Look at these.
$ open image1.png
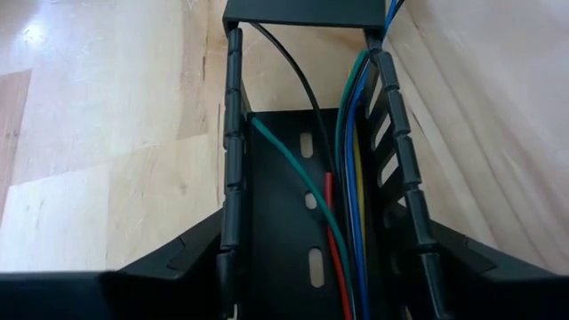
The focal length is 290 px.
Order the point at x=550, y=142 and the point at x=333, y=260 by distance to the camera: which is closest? point at x=333, y=260
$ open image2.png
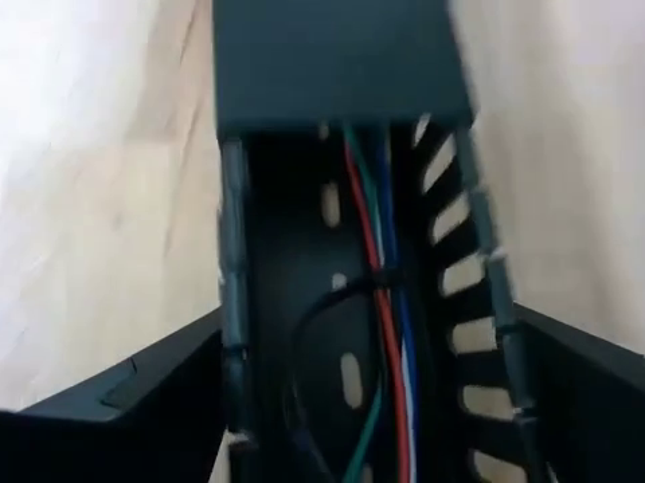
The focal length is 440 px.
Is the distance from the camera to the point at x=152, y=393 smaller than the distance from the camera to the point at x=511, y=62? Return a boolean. True
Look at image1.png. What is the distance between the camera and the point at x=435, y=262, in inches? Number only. 2.6
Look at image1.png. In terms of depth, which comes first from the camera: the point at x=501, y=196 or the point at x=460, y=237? point at x=460, y=237
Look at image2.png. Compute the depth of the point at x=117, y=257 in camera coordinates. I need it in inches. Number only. 5.0
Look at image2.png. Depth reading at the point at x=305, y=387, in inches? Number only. 4.3
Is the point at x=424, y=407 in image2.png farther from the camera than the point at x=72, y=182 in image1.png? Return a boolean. False
